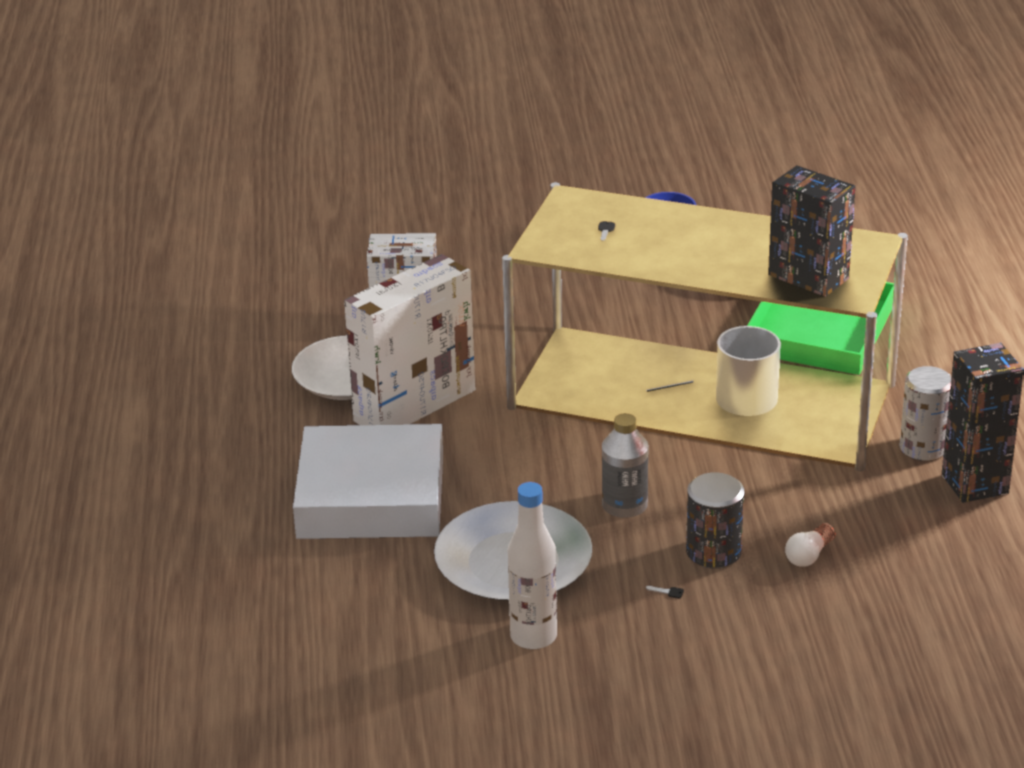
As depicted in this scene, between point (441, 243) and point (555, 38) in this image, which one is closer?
point (441, 243)

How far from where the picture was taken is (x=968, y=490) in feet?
10.19

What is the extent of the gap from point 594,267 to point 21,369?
36.17 inches

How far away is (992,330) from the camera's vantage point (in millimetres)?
3472

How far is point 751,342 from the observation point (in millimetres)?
3320

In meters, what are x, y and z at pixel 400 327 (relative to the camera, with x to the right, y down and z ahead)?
(-0.158, -0.080, 3.204)

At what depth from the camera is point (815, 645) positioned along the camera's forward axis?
2.88 metres

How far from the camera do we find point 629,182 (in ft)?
12.74

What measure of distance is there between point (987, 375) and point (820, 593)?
0.37 m

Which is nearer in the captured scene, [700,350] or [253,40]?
[700,350]

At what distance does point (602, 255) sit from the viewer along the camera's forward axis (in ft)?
10.46

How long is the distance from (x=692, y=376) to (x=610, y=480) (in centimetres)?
35.4

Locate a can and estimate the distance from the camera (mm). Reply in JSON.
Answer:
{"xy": [925, 413], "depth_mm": 3149}

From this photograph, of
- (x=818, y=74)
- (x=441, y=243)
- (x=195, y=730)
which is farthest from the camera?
(x=818, y=74)

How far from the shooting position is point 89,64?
14.153 feet

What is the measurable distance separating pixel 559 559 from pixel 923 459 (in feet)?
1.82

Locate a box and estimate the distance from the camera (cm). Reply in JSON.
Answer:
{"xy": [411, 343], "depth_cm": 323.4}

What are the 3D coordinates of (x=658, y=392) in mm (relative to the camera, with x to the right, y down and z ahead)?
(216, 13, 3344)

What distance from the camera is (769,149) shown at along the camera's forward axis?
396.8 cm
